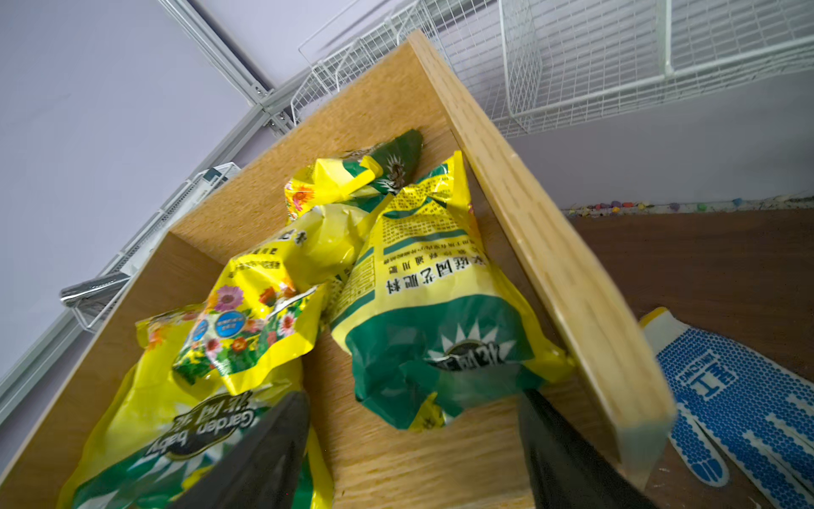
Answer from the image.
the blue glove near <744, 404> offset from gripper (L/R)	34.8 centimeters right
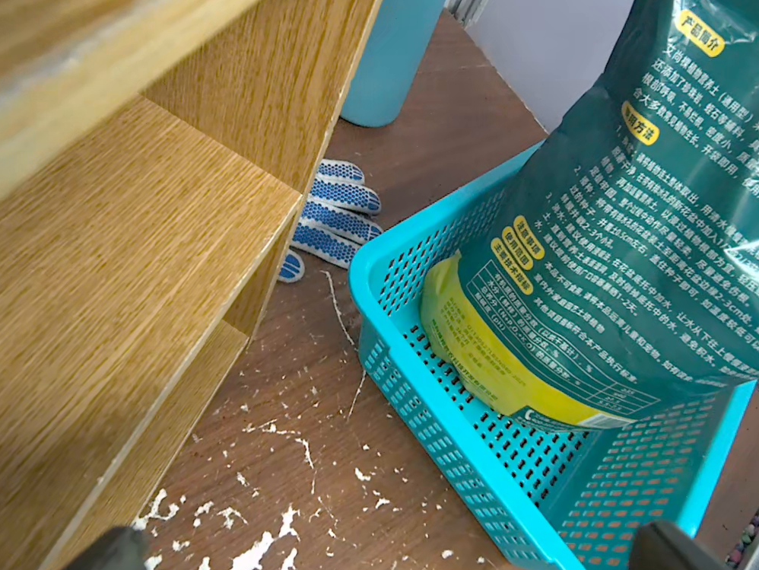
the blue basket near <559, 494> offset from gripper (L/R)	14.7 centimeters right
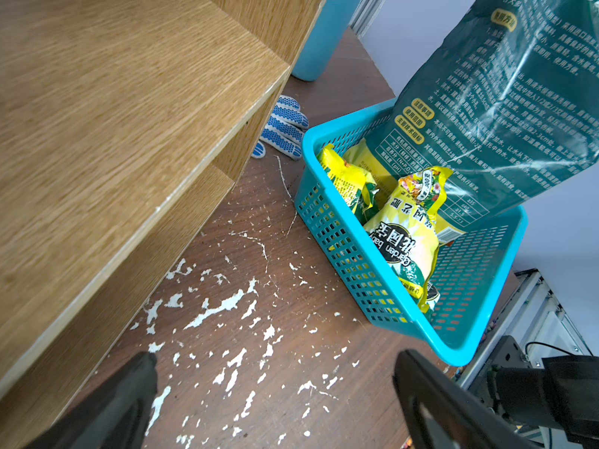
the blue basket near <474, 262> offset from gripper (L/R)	28.2 centimeters right
